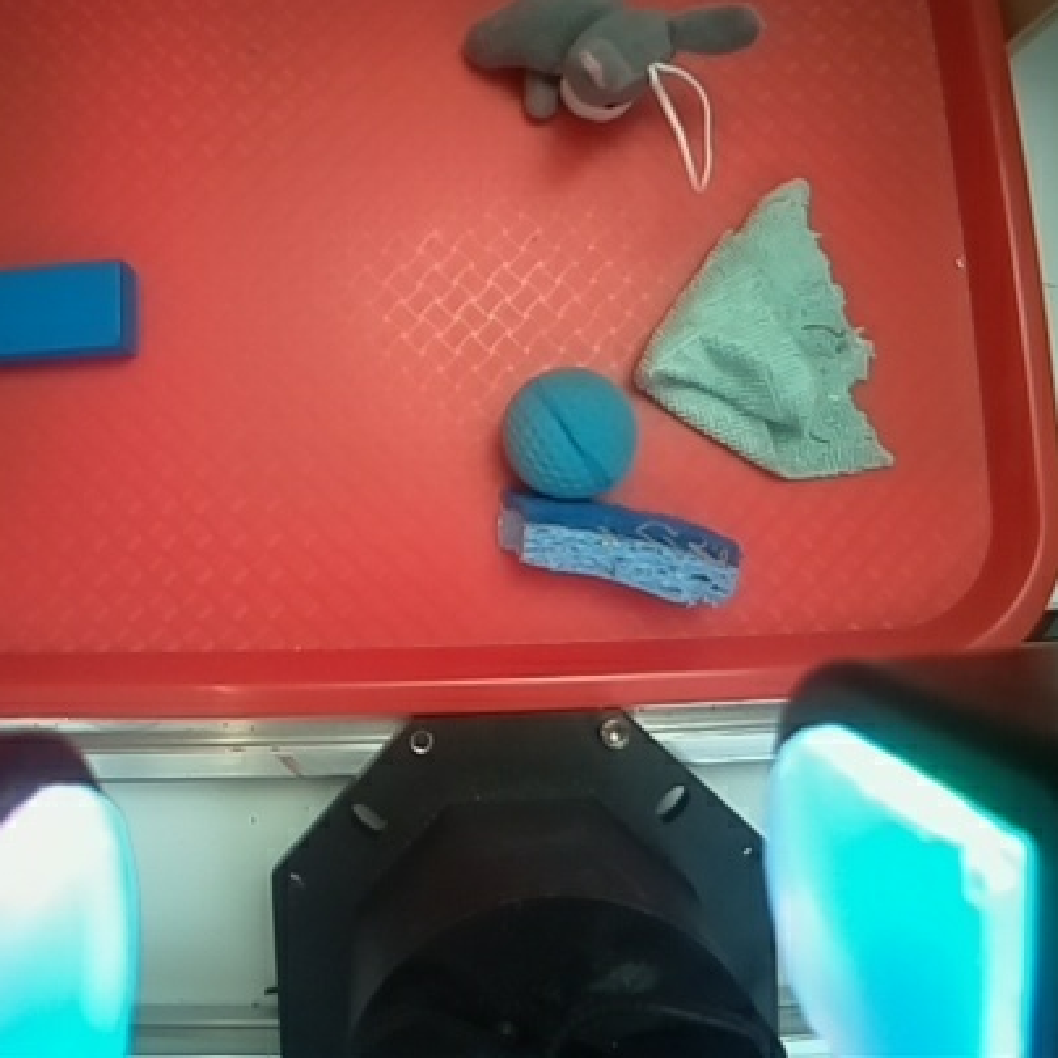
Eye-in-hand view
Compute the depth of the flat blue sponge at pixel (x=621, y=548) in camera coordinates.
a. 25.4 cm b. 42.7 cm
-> a.
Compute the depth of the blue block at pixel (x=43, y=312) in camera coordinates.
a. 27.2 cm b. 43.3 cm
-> a.
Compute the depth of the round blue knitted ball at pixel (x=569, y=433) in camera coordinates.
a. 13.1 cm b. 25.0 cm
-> b.
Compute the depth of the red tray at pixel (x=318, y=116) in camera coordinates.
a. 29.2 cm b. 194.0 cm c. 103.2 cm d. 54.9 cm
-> a.
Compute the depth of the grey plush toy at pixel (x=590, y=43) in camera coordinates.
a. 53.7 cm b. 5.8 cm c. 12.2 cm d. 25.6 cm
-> d.
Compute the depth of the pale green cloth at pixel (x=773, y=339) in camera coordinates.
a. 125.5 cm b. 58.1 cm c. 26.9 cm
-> c.
